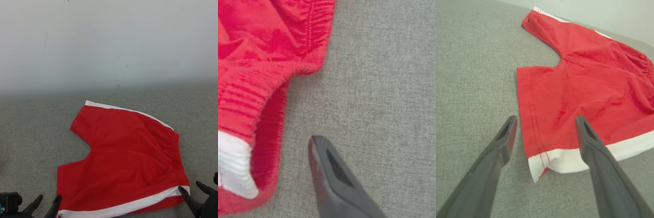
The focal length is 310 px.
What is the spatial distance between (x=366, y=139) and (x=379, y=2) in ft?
0.31

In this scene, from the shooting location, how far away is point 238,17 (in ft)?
0.59

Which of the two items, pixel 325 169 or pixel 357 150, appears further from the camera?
pixel 357 150

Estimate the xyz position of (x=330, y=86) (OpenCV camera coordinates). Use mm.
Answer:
(1, -12, 174)

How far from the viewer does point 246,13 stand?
0.18 meters

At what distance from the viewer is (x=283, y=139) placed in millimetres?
159

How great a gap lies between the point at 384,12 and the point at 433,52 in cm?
3.9

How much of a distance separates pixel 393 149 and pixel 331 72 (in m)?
0.05

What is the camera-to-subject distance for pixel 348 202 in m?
0.08

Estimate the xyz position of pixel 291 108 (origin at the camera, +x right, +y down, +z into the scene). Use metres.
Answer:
(-0.019, 0.000, 0.167)

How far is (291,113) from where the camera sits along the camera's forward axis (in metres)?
0.17

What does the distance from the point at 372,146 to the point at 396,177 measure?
0.72 inches

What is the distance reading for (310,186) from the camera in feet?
0.49

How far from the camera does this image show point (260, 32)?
0.17 m

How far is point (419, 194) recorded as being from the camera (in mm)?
154

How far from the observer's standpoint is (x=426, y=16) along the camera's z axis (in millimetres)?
201

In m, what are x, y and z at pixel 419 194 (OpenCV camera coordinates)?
(0.041, 0.039, 0.154)

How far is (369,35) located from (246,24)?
0.07 m

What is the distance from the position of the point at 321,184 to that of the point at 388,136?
0.08 meters
